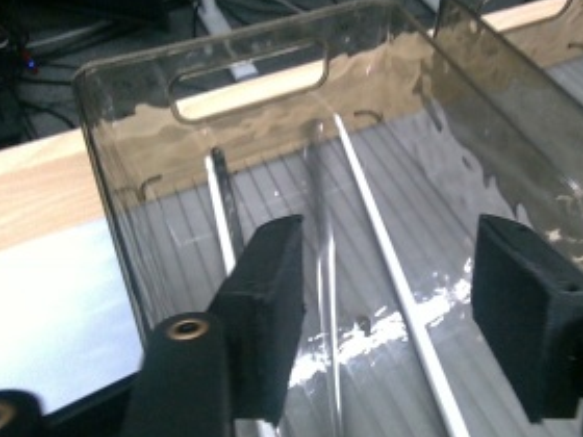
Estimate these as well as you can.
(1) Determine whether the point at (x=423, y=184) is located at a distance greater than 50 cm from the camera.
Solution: No.
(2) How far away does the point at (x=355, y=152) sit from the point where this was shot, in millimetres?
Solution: Approximately 264 mm.
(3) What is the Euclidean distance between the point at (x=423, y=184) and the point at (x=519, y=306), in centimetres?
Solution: Approximately 17.9 cm.
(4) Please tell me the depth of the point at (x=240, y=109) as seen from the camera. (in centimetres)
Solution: Approximately 24.8 cm.
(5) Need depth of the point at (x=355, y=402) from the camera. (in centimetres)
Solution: Approximately 18.7 cm.
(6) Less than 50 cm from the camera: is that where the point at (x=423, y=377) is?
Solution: Yes.
